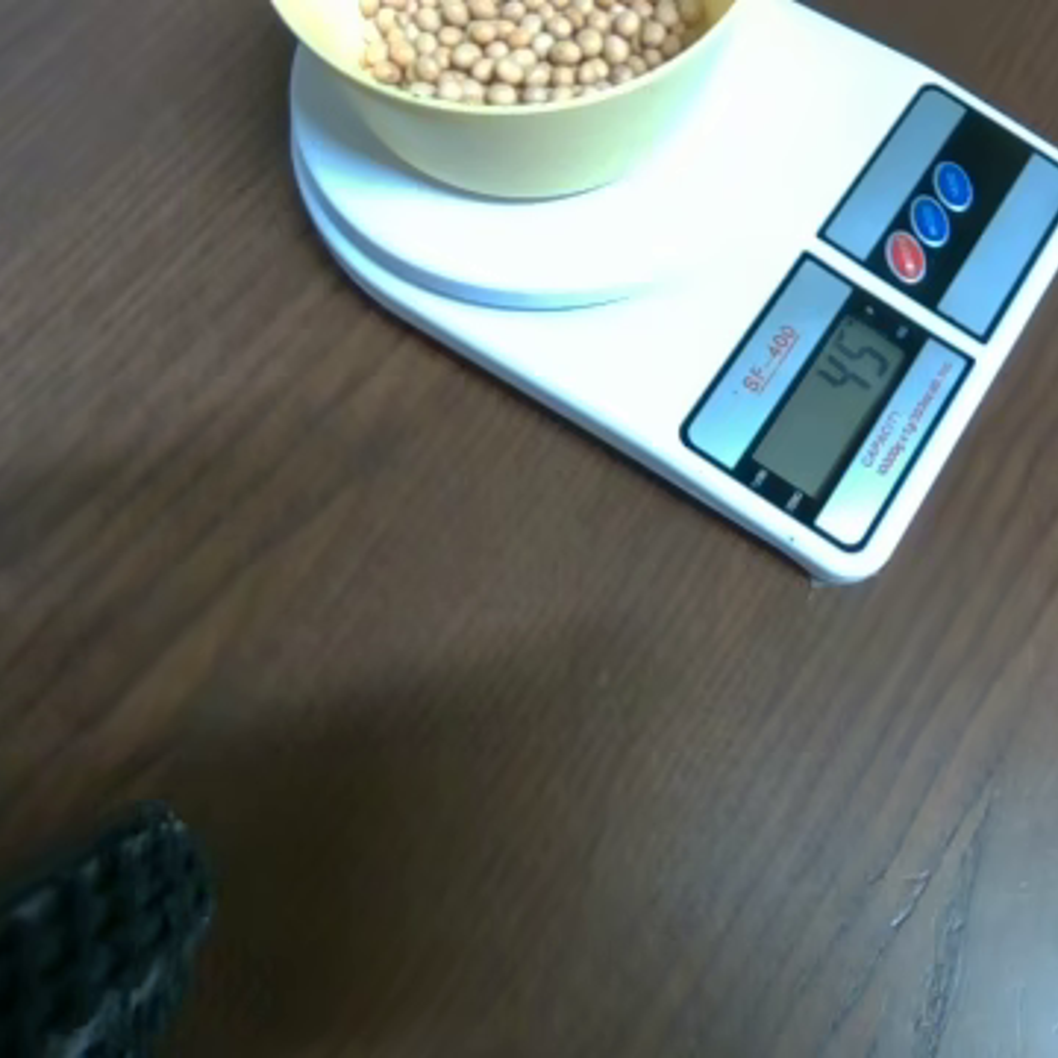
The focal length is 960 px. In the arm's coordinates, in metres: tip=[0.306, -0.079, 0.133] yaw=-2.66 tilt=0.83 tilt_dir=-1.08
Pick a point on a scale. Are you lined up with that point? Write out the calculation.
Scale: at (759, 307)
Going straight down, the gripper lands at: (656, 890)
Error right in the picture ≈ 0.026 m
Error up in the picture ≈ 0.145 m
Picture right, in the arm's axes = (cos(yaw), sin(yaw)) = (cos(-2.66), sin(-2.66)) = (-0.886, -0.463)
Picture up, in the arm's axes = (-sin(yaw), cos(yaw)) = (0.463, -0.886)
Move = error right × picture right + error up × picture up = 0.026 × (-0.886, -0.463) + 0.145 × (0.463, -0.886) = (0.044, -0.141) m
Goal = tip + move = (0.306, -0.079) + (0.044, -0.141) = (0.350, -0.220) m
Distance to move = √(0.044² + (-0.141)²) = 0.148 m
Lined up (within 0.02 m)? 0.148 ≥ 0.02, so no
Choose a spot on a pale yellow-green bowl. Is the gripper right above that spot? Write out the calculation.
Pale yellow-green bowl: at (551, 148)
Going straight down, the gripper lands at: (656, 890)
Error right in the picture ≈ -0.025 m
Error up in the picture ≈ 0.155 m
Picture right, in the arm's axes = (cos(yaw), sin(yaw)) = (cos(-2.66), sin(-2.66)) = (-0.886, -0.463)
Picture up, in the arm's axes = (-sin(yaw), cos(yaw)) = (0.463, -0.886)
Move = error right × picture right + error up × picture up = -0.025 × (-0.886, -0.463) + 0.155 × (0.463, -0.886) = (0.094, -0.126) m
Goal = tip + move = (0.306, -0.079) + (0.094, -0.126) = (0.400, -0.205) m
Distance to move = √(0.094² + (-0.126)²) = 0.157 m
Lined up (within 0.02 m)? 0.157 ≥ 0.02, so no
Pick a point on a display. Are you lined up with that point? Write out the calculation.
Display: at (844, 386)
Going straight down, the gripper lands at: (656, 890)
Error right in the picture ≈ 0.049 m
Error up in the picture ≈ 0.123 m
Picture right, in the arm's axes = (cos(yaw), sin(yaw)) = (cos(-2.66), sin(-2.66)) = (-0.886, -0.463)
Picture up, in the arm's axes = (-sin(yaw), cos(yaw)) = (0.463, -0.886)
Move = error right × picture right + error up × picture up = 0.049 × (-0.886, -0.463) + 0.123 × (0.463, -0.886) = (0.014, -0.132) m
Goal = tip + move = (0.306, -0.079) + (0.014, -0.132) = (0.320, -0.211) m
Distance to move = √(0.014² + (-0.132)²) = 0.133 m
Lined up (within 0.02 m)? 0.133 ≥ 0.02, so no
